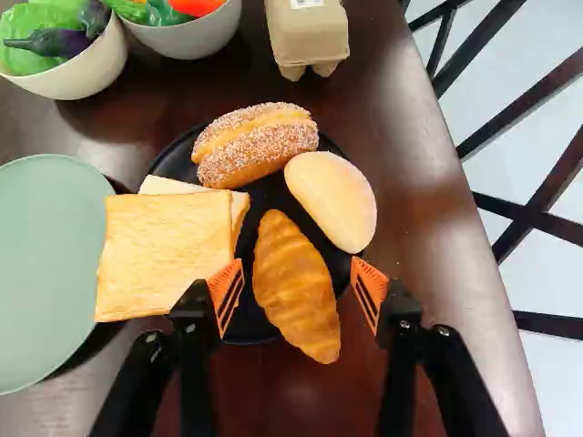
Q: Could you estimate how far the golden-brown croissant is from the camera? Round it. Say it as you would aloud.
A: seventeen centimetres
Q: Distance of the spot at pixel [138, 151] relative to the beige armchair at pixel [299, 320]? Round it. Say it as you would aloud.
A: no beige armchair visible
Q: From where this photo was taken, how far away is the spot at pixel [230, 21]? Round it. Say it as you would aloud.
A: twenty-eight centimetres
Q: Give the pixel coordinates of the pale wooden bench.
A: not in this picture
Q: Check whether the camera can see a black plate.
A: yes
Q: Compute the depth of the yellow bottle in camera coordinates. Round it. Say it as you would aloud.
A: not found
